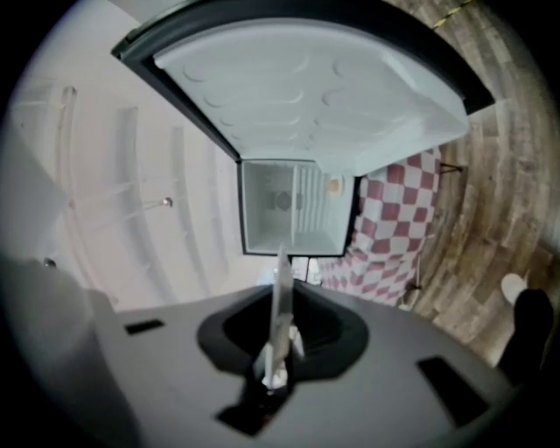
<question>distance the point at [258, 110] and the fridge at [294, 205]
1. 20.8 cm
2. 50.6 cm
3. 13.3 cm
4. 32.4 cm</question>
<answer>2</answer>
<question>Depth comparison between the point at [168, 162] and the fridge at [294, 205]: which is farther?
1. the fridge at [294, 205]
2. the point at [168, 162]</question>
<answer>2</answer>
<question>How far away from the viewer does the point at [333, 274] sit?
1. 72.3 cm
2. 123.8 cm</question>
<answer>1</answer>
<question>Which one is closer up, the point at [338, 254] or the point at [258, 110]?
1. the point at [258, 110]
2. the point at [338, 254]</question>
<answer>1</answer>
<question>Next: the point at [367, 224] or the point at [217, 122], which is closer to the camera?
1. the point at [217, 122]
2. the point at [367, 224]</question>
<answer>1</answer>
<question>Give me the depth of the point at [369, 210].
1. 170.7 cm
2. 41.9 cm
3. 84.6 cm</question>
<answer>2</answer>
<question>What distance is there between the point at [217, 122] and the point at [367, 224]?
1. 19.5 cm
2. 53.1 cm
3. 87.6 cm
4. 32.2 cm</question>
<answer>2</answer>
